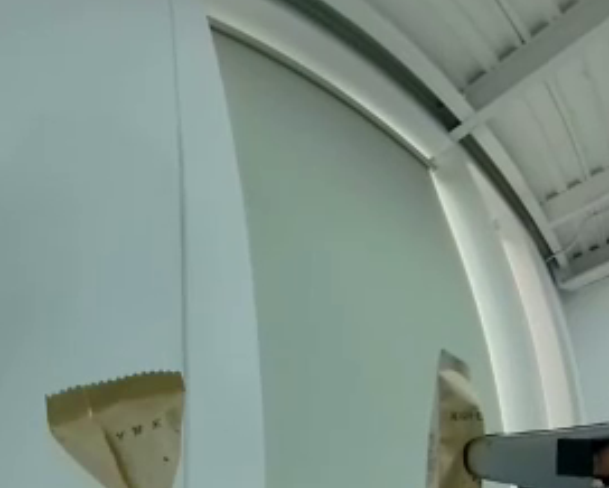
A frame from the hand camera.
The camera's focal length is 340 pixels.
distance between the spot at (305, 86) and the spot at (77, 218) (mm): 1400
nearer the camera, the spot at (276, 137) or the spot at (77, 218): spot at (77, 218)
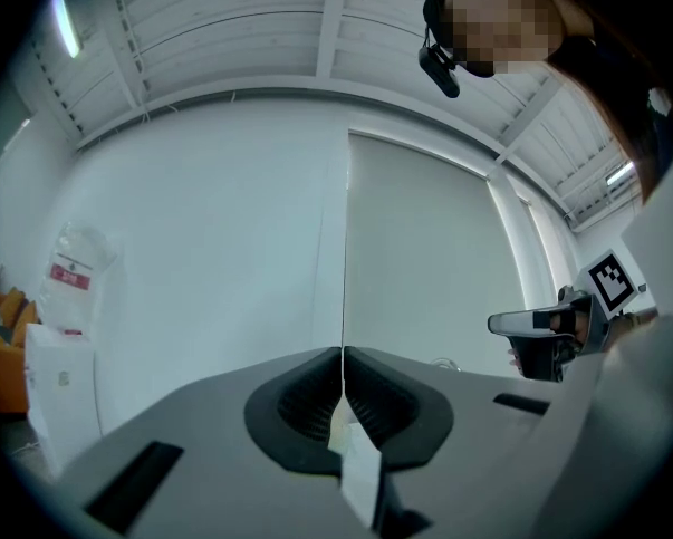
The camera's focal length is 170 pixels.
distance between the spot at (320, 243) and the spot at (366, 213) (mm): 436
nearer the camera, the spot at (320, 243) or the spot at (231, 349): spot at (231, 349)
